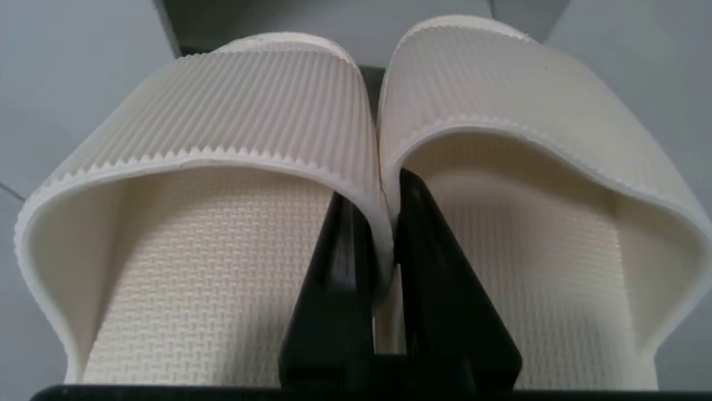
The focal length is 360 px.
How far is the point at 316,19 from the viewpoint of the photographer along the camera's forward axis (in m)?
0.35

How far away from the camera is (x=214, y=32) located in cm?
35.8
